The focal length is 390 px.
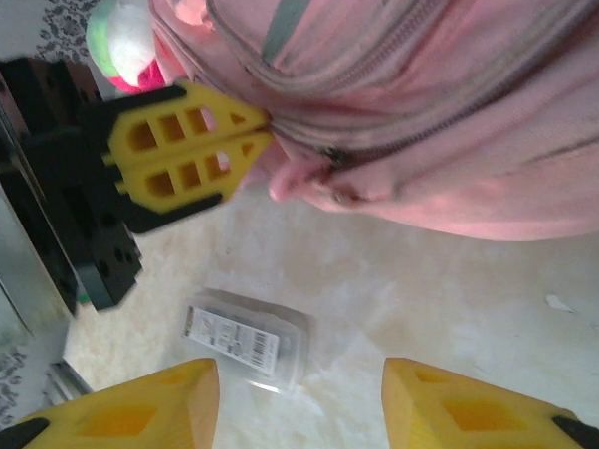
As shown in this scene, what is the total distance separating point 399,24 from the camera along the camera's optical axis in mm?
120

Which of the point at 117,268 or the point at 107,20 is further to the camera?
the point at 107,20

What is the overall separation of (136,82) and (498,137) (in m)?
0.435

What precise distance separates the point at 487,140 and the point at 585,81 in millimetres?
25

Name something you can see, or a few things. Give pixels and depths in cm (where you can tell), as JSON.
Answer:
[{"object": "bag", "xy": [427, 106], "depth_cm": 12.3}, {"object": "clear plastic case", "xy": [247, 336]}]

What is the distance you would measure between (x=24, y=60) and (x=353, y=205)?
0.445 feet

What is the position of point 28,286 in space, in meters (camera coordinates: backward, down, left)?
(-0.093, 0.015, 0.066)

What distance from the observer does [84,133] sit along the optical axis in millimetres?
138

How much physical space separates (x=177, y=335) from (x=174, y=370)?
0.294 m

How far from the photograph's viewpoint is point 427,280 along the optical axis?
0.196 metres

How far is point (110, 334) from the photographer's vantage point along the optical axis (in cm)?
46.6

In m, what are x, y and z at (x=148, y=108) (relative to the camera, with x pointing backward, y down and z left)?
(-0.145, -0.043, 0.056)

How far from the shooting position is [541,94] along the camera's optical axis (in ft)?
0.328

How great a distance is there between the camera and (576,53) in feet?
0.320

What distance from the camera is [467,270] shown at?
18.3 cm

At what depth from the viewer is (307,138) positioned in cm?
15.6

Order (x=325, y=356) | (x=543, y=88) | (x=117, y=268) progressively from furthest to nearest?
(x=325, y=356) > (x=117, y=268) > (x=543, y=88)

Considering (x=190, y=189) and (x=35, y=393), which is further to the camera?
(x=35, y=393)
